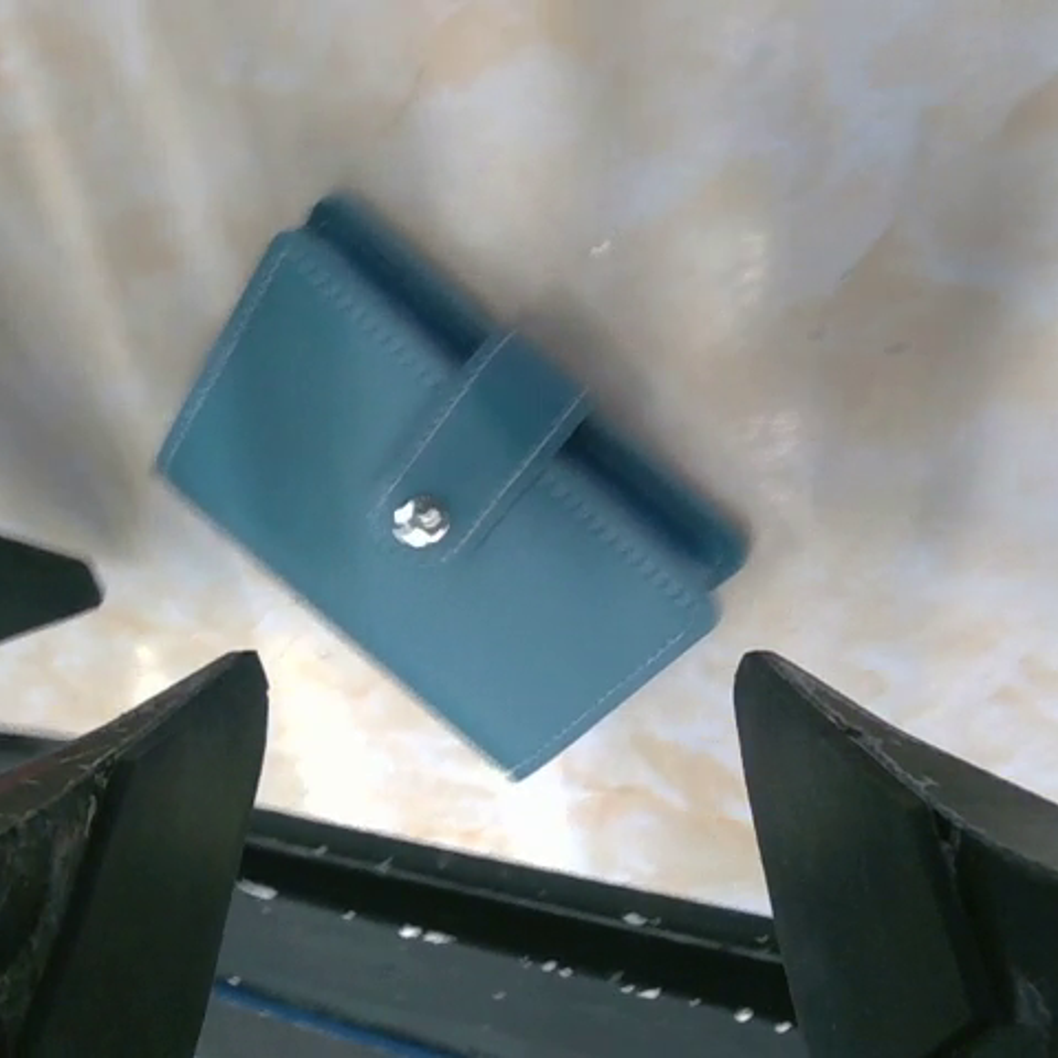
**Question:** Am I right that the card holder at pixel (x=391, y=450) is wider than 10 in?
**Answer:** No.

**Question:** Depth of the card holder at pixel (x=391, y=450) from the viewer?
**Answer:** I'd estimate 7.0 in.

